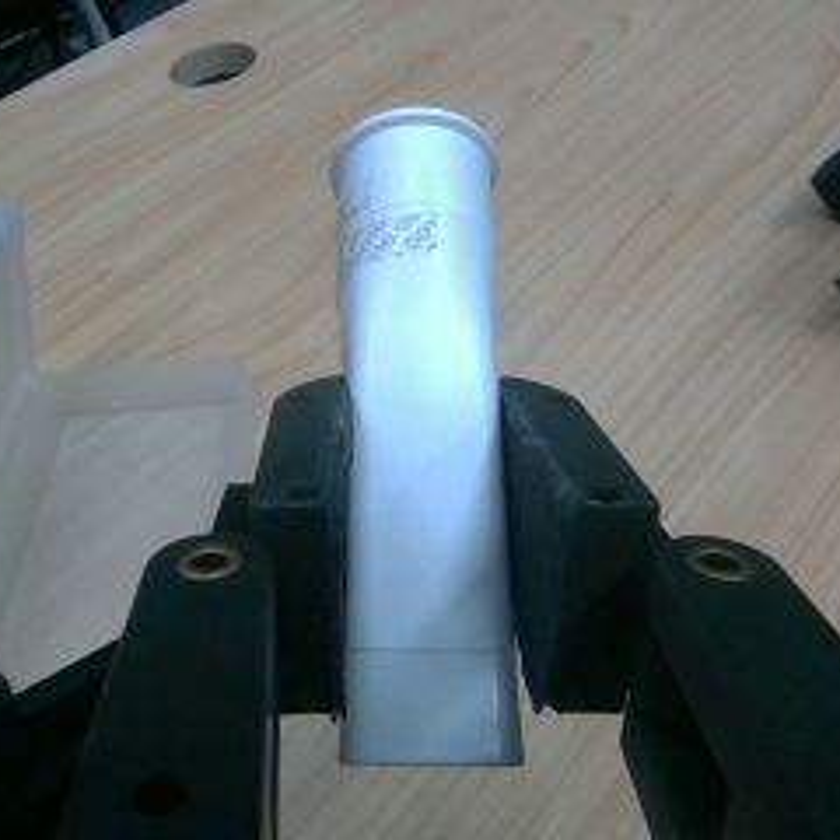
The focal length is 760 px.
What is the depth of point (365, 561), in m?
0.089
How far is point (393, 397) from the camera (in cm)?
9.5
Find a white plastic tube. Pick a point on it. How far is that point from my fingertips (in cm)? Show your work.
Where the fingertips would meet: pixel (415, 470), depth ≈ 11.4 cm
White plastic tube: pixel (428, 649), depth ≈ 8.5 cm
Forward = object depth - fingertip depth = 8.5 - 11.4 = -2.9 cm
Right of the fingertips ≈ -0.1 cm
Down from the fingertips ≈ 1.8 cm
Total distance = √(forward² + right² + down²) = √((-2.9)² + (-0.1)² + 1.8²) = 3.4 cm
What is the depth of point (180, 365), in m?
0.262
